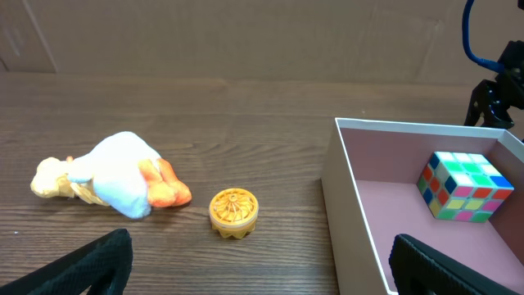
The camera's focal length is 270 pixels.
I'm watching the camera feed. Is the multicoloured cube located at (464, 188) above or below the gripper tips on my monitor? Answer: above
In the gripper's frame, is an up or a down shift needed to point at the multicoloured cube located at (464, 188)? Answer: down
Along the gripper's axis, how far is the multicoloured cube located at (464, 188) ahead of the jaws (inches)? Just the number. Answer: 6.2
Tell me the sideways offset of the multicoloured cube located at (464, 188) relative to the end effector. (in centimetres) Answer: right: 20.9
